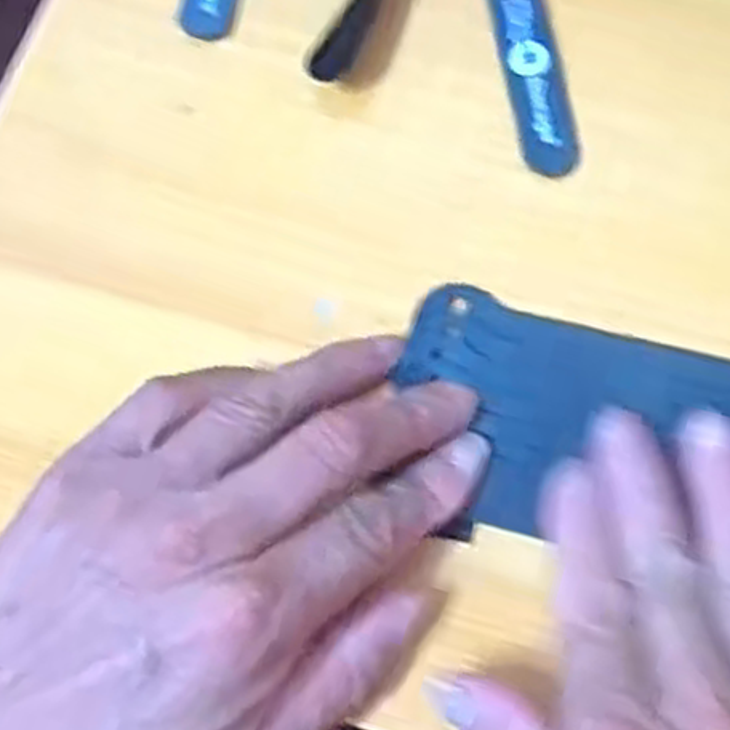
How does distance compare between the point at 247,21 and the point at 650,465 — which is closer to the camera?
the point at 650,465

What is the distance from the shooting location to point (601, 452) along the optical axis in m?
0.322

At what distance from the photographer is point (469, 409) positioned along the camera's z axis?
1.105 feet

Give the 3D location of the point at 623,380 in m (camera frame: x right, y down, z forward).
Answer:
(0.081, 0.005, 0.353)

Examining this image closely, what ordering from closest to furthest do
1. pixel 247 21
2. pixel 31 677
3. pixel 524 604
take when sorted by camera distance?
pixel 31 677 → pixel 524 604 → pixel 247 21

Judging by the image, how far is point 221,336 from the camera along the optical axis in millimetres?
411

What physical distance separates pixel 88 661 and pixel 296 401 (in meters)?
0.085

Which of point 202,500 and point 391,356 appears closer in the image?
point 202,500

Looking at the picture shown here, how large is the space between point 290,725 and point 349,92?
0.672ft

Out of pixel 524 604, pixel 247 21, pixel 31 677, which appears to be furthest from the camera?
pixel 247 21

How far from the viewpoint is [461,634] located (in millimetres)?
331

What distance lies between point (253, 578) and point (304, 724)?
0.148 ft

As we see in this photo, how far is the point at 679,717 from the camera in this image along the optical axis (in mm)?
284

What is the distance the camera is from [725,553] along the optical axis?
307 millimetres

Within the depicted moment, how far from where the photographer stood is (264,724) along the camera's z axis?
303 mm

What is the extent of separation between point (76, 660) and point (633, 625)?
5.50 inches

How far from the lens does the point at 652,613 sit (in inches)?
11.81

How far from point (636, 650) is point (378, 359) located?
11.1cm

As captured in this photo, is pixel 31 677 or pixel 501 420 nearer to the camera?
pixel 31 677

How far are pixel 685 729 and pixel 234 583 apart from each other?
11.7cm

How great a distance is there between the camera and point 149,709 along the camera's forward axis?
0.290 m

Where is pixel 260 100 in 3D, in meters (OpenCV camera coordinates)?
(-0.036, -0.092, 0.398)

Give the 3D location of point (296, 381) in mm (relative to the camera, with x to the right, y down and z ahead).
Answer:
(-19, 4, 331)
